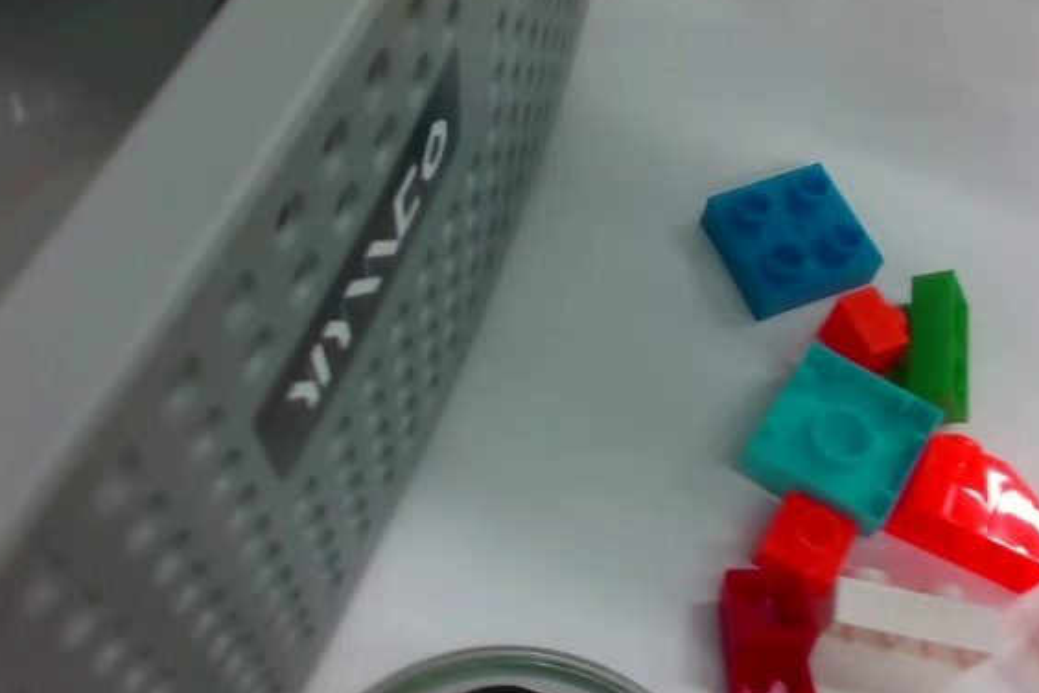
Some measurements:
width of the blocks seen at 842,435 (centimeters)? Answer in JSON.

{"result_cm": 3.1}

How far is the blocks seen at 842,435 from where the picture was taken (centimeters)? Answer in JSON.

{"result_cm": 23.8}

